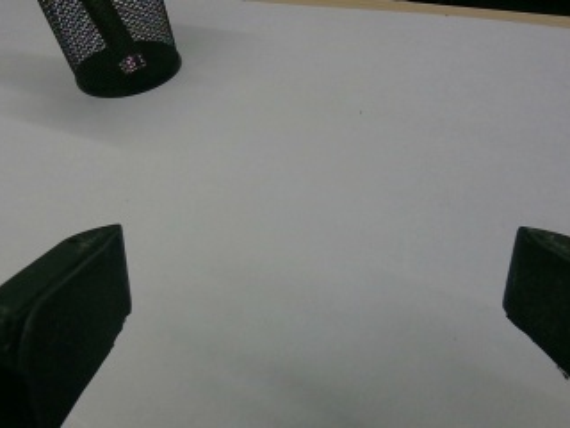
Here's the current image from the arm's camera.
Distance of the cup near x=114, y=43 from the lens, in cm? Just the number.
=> 25.9
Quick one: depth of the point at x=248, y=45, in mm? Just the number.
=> 329
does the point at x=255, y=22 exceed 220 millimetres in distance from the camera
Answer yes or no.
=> Yes.
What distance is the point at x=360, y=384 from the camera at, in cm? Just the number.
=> 13.9
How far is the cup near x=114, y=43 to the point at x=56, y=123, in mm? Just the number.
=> 69
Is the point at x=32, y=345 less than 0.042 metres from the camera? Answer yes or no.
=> No.
